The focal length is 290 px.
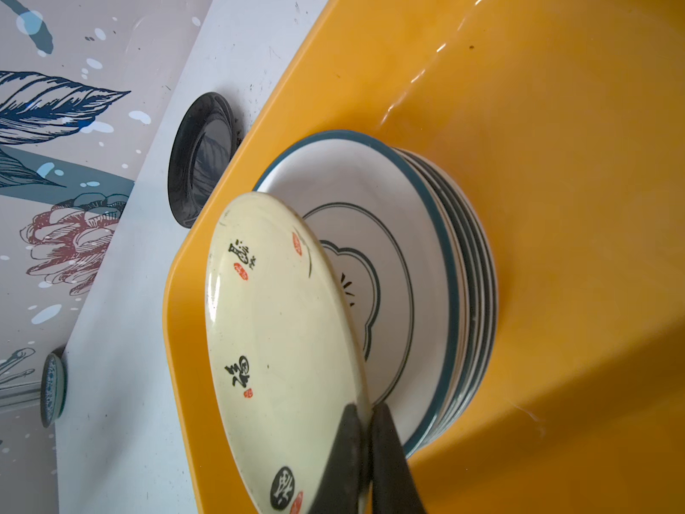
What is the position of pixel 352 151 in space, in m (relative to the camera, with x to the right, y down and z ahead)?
(0.006, -0.052, 0.151)

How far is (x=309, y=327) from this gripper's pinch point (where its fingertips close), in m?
0.05

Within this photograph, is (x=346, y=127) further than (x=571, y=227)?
Yes

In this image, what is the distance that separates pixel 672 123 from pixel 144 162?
0.63 m

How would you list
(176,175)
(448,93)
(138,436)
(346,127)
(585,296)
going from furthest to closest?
(138,436), (176,175), (346,127), (448,93), (585,296)

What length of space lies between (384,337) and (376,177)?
72 millimetres

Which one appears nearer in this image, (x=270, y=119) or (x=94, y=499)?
(x=270, y=119)

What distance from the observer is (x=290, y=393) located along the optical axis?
0.488ft

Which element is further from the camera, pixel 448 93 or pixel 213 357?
pixel 213 357

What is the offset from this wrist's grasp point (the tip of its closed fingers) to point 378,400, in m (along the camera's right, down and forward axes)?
(0.010, 0.014, 0.041)

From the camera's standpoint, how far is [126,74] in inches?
17.37

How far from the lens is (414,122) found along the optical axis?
0.630ft

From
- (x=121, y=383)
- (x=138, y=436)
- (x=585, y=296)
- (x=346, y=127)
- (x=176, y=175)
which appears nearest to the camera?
(x=585, y=296)

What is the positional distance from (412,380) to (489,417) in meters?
0.07

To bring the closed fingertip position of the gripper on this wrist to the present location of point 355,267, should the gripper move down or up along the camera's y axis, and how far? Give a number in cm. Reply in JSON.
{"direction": "up", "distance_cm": 4.4}

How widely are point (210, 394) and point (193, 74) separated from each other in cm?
40.7

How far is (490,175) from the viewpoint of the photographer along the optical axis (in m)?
0.16

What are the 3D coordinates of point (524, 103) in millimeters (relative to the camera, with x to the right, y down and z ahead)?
(101, -80, 150)

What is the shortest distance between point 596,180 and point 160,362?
495 mm

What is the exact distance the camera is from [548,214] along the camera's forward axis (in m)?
0.14

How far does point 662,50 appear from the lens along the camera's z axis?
115 mm

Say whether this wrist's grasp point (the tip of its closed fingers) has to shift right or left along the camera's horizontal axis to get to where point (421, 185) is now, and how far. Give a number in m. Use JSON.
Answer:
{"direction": "right", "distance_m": 0.028}

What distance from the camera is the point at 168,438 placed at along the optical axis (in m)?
0.38

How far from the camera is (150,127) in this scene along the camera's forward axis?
0.50 meters

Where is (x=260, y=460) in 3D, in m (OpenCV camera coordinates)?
(-0.045, 0.106, 0.166)

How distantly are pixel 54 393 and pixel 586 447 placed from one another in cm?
96.7

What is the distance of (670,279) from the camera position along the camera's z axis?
110mm
